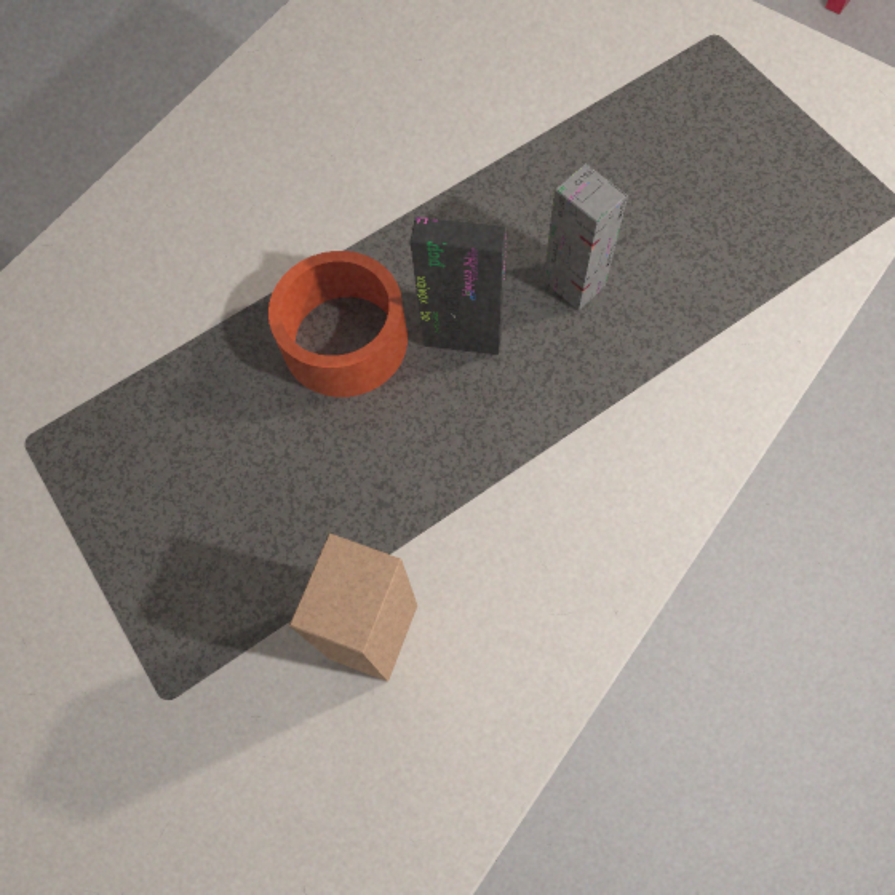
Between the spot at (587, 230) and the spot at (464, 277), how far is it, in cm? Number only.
8.9
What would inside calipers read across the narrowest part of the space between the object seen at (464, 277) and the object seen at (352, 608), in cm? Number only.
18.4
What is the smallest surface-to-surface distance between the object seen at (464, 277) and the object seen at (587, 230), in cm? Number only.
5.5
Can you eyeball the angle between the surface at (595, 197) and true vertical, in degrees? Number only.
90
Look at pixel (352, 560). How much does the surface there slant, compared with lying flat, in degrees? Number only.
0
